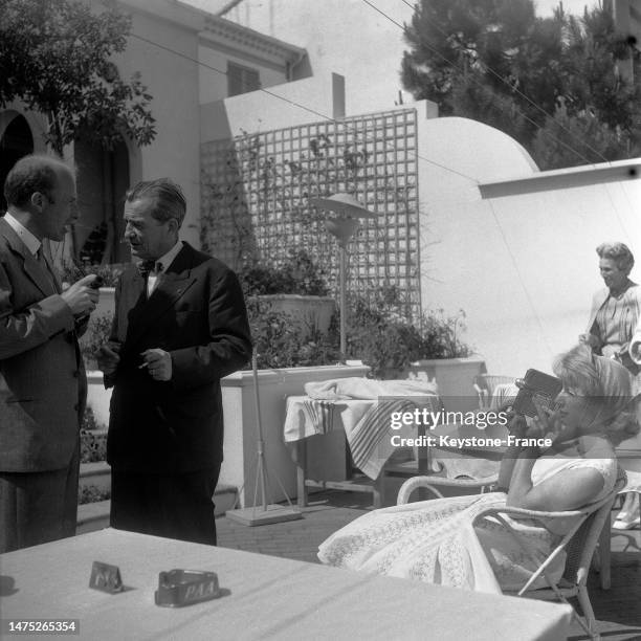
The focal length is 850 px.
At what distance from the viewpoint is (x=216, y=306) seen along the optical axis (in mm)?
2457

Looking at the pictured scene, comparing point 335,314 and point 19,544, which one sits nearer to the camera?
point 19,544

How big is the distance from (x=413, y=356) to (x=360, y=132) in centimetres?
285

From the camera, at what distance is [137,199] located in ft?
7.90

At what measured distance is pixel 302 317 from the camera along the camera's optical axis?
8633mm

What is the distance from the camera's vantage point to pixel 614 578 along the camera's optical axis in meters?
3.66

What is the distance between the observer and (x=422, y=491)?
14.5 ft

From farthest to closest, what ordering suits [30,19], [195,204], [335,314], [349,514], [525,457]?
[195,204], [335,314], [30,19], [349,514], [525,457]

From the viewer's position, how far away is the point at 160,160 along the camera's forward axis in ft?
33.9

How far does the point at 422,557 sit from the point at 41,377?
1084mm

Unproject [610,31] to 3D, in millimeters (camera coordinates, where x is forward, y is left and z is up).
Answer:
(9742, -3325, 3313)

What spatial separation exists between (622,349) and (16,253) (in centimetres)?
374

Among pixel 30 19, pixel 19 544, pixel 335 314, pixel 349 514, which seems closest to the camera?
pixel 19 544

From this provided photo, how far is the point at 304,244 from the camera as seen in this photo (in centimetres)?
1004

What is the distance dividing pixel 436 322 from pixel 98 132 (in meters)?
3.90

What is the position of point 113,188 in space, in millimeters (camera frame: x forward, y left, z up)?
(10680, 2603, 1667)

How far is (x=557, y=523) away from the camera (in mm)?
2400

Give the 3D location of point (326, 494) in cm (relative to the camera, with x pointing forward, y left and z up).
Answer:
(557, -4, -114)

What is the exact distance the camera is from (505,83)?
11.5 metres

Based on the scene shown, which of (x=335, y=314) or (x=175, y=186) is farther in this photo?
(x=335, y=314)

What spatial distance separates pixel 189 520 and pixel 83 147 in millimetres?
8831

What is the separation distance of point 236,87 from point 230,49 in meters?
0.51

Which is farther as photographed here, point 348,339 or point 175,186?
point 348,339
